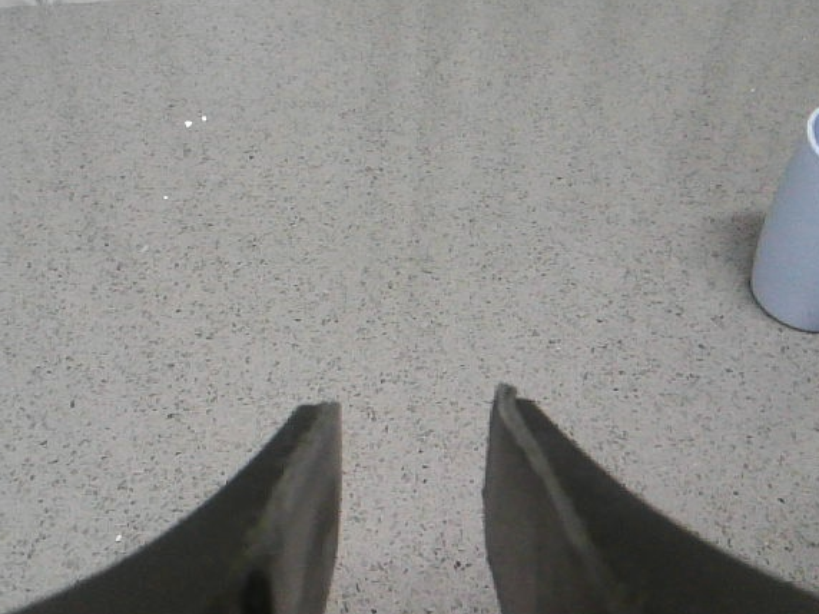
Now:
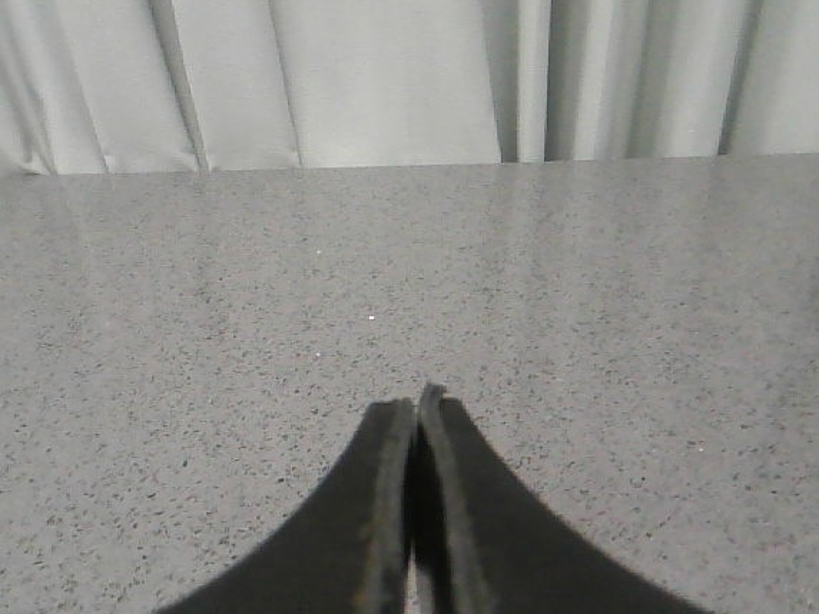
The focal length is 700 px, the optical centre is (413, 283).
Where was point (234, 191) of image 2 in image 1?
[82, 35]
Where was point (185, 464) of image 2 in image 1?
[74, 404]
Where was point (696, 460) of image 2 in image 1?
[554, 360]
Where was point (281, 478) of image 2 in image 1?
[172, 412]
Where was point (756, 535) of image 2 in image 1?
[596, 434]
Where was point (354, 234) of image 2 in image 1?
[226, 96]
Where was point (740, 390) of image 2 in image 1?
[601, 279]
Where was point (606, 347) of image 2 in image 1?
[483, 236]
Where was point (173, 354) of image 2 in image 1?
[43, 270]
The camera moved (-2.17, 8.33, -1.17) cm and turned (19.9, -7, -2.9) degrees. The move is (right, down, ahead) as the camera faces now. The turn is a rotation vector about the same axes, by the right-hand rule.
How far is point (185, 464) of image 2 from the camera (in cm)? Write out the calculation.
Match in image 1: (74, 404)
Lens distortion: small
Without the rotation = (74, 404) rotated by (-19.9, 7, 2.9) degrees = (128, 650)
Disparity in y = 650 - 464 = 186 px
Pixels from centre = 650 - 283 = 367 px
Depth = (focal length × move down - pixels from centre × move ahead) / disparity = (700 × 8.33 - 367 × (-1.17)) / 186 = (5831 - (-429.39)) / 186 = 6260.39 / 186 = 33.7 cm
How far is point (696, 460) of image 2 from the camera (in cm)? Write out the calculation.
Match in image 1: (554, 360)
Lens distortion: small
Without the rotation = (554, 360) rotated by (-19.9, 7, 2.9) degrees = (656, 646)
Disparity in y = 646 - 460 = 186 px
Pixels from centre = 646 - 283 = 363 px
Depth = (focal length × move down - pixels from centre × move ahead) / disparity = (700 × 8.33 - 363 × (-1.17)) / 186 = (5831 - (-424.71)) / 186 = 6255.71 / 186 = 33.6 cm
